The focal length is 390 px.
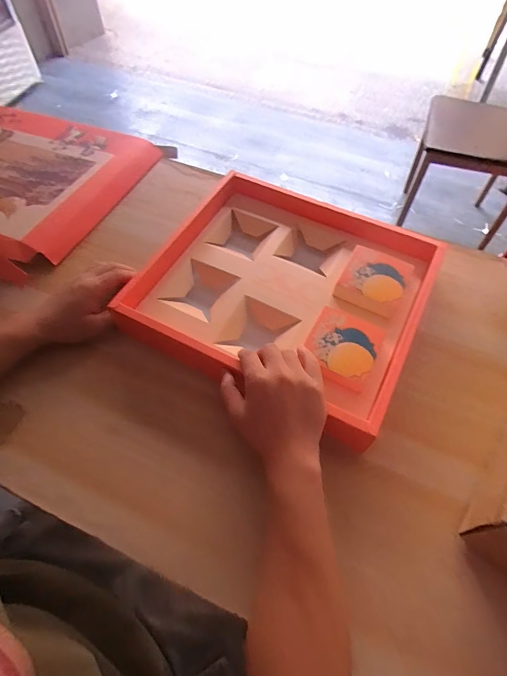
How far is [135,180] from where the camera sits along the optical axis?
0.716 m

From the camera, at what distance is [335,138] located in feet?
6.904

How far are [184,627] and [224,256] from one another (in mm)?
516

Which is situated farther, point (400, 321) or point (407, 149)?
point (407, 149)

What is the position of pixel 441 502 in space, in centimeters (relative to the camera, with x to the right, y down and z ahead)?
(20.7, 18.2, 43.3)

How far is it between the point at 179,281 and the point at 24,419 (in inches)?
10.74

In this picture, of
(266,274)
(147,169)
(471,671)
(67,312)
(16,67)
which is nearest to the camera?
(471,671)

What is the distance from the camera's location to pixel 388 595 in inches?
15.03

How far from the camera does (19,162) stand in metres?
0.709

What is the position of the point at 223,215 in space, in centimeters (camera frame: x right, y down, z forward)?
(-4.9, -20.4, 65.1)

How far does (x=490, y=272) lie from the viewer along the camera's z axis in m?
0.614

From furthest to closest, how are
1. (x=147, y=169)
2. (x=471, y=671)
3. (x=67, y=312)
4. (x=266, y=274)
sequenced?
1. (x=147, y=169)
2. (x=266, y=274)
3. (x=67, y=312)
4. (x=471, y=671)

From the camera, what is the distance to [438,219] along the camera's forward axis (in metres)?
1.815

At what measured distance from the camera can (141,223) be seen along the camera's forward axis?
0.679m

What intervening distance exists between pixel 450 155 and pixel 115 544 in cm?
160.2

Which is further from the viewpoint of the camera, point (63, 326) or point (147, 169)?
point (147, 169)

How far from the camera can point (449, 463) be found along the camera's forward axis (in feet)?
1.497

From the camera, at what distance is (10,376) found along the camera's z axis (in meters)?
0.506

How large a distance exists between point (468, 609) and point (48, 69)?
9.391 feet

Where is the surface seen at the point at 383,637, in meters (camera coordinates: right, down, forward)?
(0.119, 0.275, 0.361)

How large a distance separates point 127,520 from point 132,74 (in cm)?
272.9

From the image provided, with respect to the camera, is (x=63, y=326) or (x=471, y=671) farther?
(x=63, y=326)

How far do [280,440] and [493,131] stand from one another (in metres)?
1.649
